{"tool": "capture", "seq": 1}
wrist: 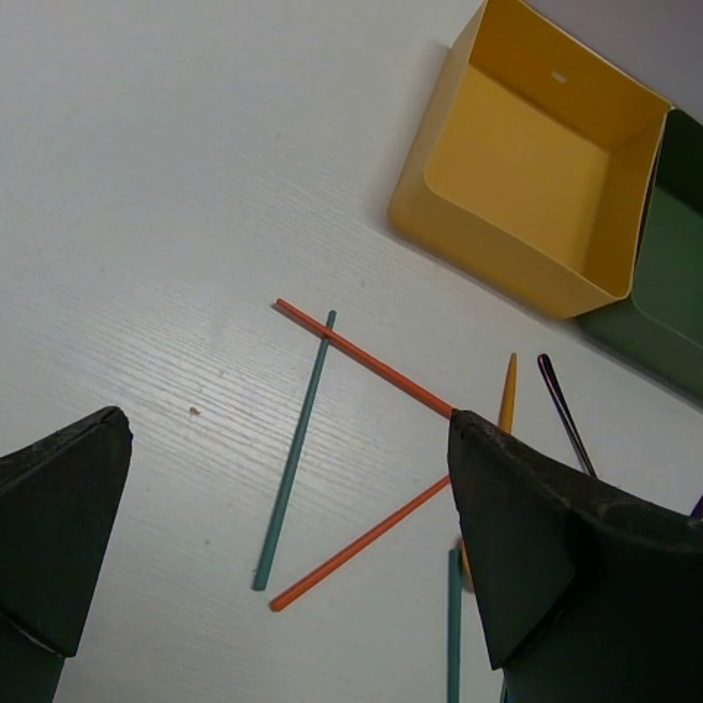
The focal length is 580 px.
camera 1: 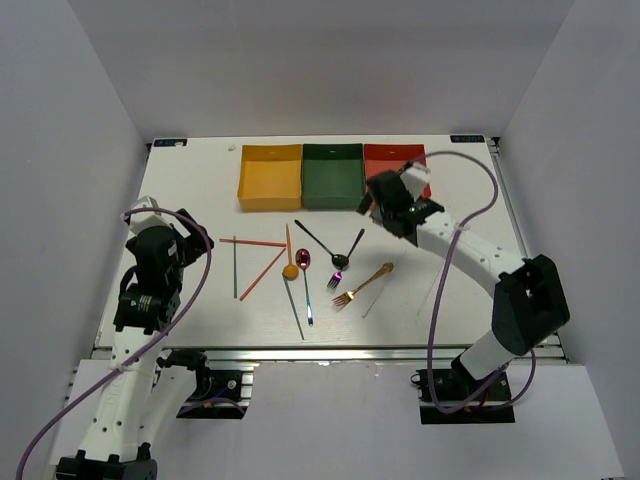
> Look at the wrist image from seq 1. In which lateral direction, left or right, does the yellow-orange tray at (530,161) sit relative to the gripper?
Right
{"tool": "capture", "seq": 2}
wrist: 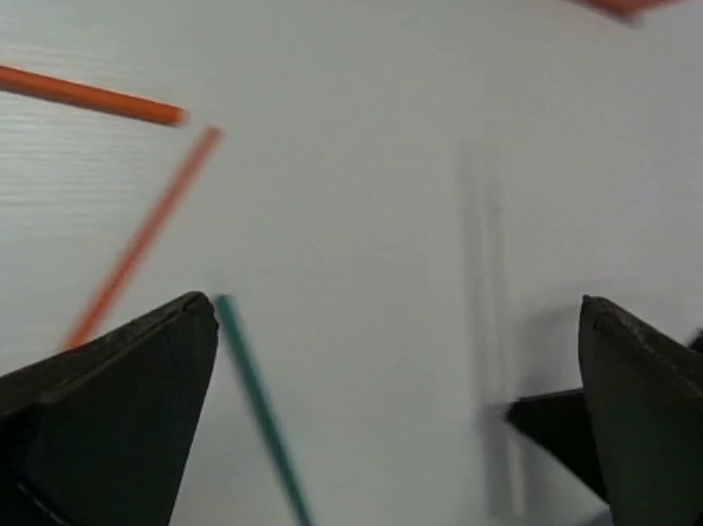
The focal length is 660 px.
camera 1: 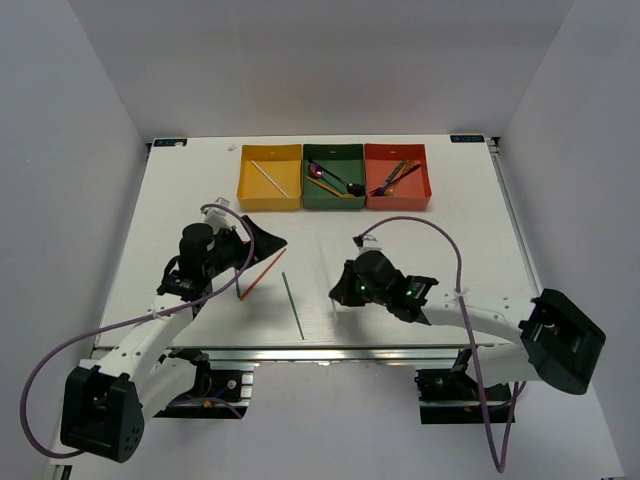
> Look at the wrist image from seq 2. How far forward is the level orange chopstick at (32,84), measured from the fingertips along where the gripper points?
11.6 cm
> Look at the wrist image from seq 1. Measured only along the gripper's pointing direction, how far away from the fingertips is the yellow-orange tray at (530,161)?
36.5 cm
